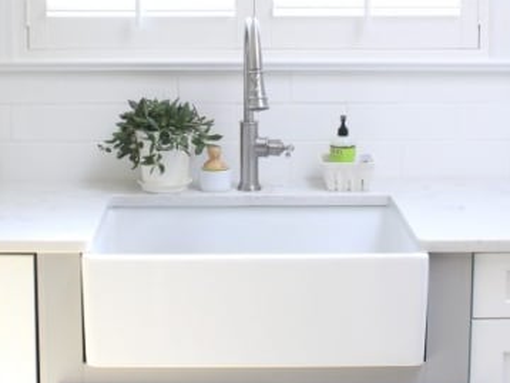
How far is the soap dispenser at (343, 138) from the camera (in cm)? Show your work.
Endpoints: (346, 115), (340, 163)
True size ≈ 12.3 cm
Size in pixels = √((346 - 340)² + (163 - 115)²) = 48 px
Focal length ≈ 1120 px
Distance = focal length · true size / size in pixels = 1120 · 12.3 / 48 = 287.0 cm
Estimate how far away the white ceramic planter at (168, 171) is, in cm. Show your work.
Endpoints: (138, 171), (191, 171)
True size ≈ 13.1 cm
Size in pixels = 191 - 138 = 53 px
Distance = focal length · true size / size in pixels = 1120 · 13.1 / 53 = 276.8 cm
